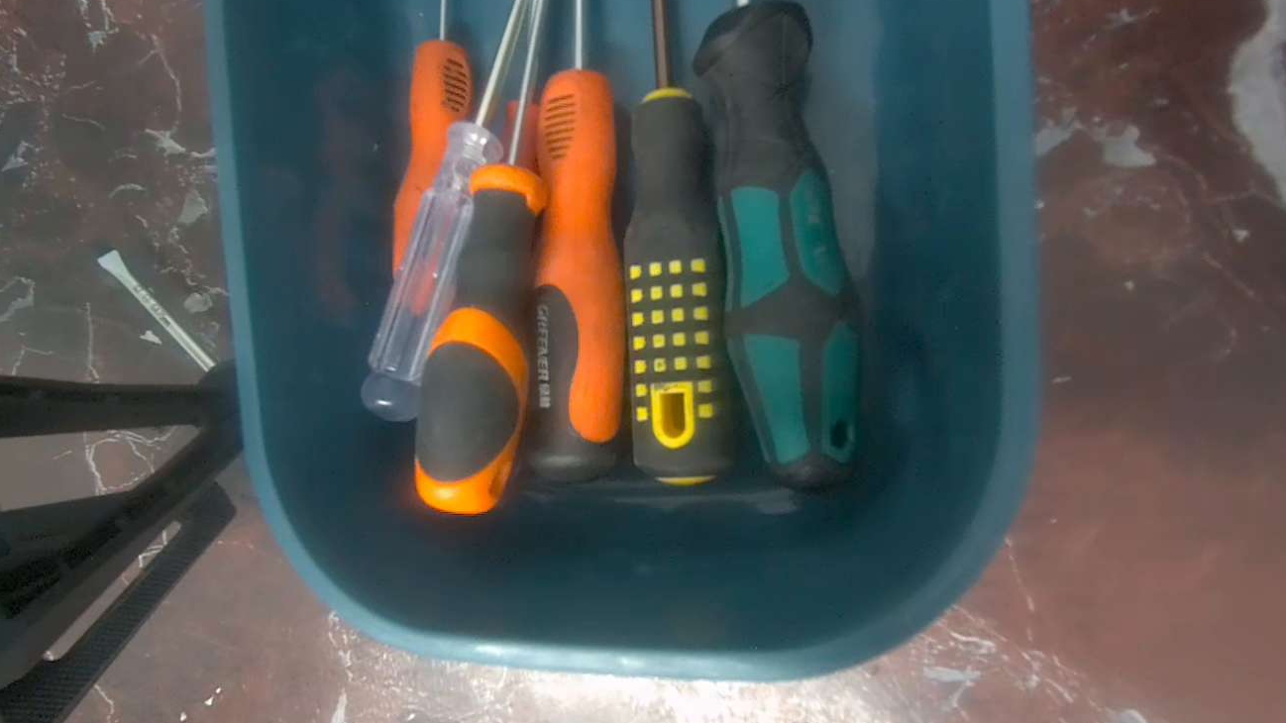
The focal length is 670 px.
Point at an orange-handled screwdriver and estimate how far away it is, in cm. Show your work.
Position in the image: (581, 275)
Edge pixels: (539, 137), (615, 140)
Span in the image = sqrt((615 - 539)**2 + (140 - 137)**2) = 76 px
True span ~ 2.1 cm
Distance = focal length * true span / span in the image = 670 * 2.1 / 76 = 18.5 cm
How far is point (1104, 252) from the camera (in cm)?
16.3
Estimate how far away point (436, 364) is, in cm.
16.0
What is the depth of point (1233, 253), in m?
0.16
